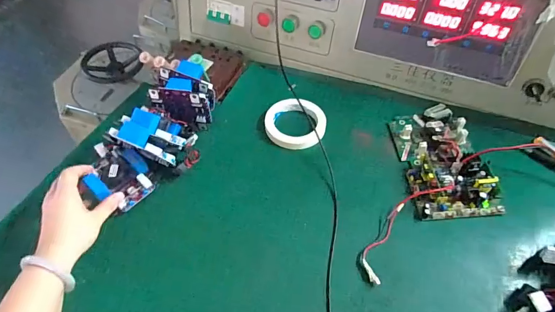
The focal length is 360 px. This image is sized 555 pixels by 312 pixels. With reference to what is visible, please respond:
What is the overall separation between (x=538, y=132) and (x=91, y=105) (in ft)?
3.250

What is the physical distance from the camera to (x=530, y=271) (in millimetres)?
467

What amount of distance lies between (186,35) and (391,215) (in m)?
0.550

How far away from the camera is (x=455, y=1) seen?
0.544 m

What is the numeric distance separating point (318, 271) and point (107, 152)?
1.221 feet

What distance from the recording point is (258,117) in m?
0.646

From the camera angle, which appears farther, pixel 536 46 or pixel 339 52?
pixel 339 52

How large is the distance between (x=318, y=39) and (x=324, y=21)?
3.5cm

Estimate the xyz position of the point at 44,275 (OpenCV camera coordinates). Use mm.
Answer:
(-253, 130, 390)

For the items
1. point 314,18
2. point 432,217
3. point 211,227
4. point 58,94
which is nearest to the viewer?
point 432,217

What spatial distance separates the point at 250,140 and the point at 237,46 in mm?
229

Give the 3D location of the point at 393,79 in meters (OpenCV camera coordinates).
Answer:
(0.210, -0.138, 0.648)

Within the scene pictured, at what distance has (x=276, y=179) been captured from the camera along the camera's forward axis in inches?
23.01

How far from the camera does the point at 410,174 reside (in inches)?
21.81

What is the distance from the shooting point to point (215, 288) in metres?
0.542

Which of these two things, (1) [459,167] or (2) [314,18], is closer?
(1) [459,167]

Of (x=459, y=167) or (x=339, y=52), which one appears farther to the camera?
(x=339, y=52)

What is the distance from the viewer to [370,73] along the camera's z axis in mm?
661

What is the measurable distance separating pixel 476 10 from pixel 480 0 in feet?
0.044

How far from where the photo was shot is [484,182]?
507 mm

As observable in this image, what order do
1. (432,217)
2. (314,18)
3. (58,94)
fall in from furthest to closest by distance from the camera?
(58,94) → (314,18) → (432,217)

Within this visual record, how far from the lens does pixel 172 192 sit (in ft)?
1.869

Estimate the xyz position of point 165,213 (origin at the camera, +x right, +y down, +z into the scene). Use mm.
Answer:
(-174, 90, 562)
